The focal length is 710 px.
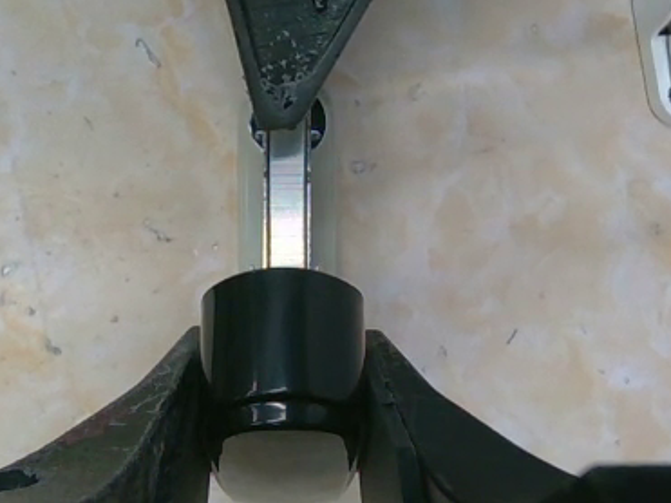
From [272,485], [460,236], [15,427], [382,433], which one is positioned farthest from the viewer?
[460,236]

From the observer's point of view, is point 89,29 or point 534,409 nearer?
point 89,29

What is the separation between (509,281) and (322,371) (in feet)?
0.618

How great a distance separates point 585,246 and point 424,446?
0.233 meters

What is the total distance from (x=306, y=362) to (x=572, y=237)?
0.695ft

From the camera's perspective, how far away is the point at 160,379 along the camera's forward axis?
0.365 feet

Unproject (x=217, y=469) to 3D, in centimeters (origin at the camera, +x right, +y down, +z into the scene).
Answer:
(-2.1, 3.9, 12.5)

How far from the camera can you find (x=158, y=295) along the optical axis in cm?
25.3

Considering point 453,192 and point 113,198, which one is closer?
point 113,198

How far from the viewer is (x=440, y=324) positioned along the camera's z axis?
0.280 meters

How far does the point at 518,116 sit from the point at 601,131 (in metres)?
0.039

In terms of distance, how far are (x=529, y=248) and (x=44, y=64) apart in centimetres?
19.9

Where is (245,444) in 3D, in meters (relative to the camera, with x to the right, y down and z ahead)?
(-0.015, 0.032, 0.116)

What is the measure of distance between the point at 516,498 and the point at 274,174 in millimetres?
123

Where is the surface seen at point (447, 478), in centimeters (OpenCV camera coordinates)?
(1.2, 2.4, 7.4)

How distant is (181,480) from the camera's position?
99 mm

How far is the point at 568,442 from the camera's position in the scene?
0.957 ft

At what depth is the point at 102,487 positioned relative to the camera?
69 mm

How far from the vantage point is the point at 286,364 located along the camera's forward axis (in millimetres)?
113

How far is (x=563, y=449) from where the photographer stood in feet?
0.955

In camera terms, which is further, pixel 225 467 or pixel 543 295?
pixel 543 295

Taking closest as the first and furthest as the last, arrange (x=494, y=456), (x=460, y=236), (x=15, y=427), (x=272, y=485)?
(x=494, y=456) < (x=272, y=485) < (x=15, y=427) < (x=460, y=236)

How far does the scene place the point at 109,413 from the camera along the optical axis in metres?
0.096
